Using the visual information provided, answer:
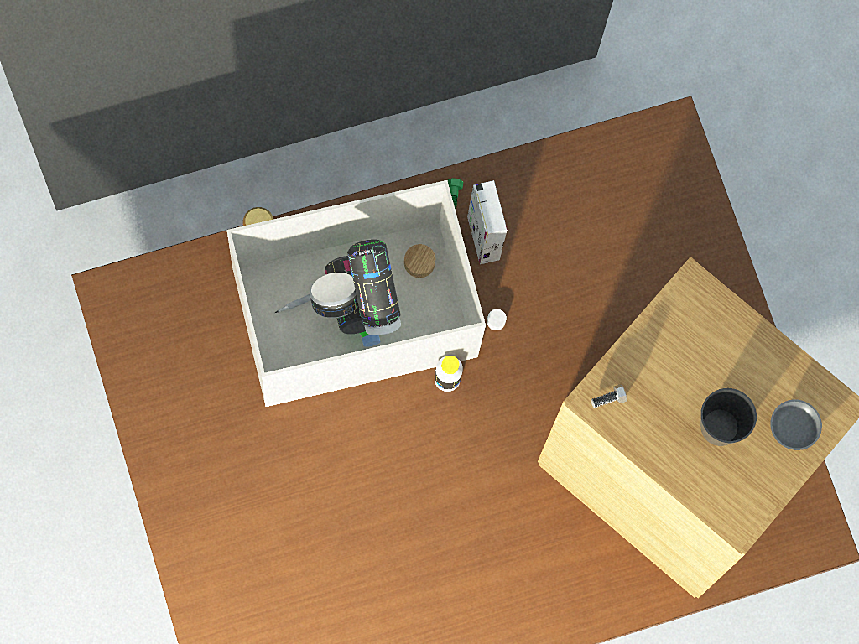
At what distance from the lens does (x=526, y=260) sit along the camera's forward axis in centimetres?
409.3

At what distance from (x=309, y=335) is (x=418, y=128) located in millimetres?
930

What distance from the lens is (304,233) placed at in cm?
396.4

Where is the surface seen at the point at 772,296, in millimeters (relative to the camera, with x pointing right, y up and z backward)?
(709, 53, -4779)

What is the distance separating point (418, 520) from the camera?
3.964m

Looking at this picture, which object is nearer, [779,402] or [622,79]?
[779,402]

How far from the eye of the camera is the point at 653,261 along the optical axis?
4102 millimetres

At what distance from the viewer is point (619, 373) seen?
11.707 feet

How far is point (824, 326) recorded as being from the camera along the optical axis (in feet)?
15.638

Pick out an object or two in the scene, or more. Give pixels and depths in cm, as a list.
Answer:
- cap (497, 319): 403.9 cm
- box (486, 222): 391.8 cm

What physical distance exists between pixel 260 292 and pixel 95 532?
2.642 feet

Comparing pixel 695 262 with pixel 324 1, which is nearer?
pixel 695 262

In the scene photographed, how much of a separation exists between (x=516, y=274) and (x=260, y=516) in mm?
623

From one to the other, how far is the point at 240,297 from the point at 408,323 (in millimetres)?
300

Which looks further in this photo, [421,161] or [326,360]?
[421,161]

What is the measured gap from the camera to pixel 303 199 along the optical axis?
4791 mm

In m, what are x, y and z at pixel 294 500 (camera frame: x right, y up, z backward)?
(-0.233, -0.306, -3.965)

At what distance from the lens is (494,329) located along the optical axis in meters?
4.051
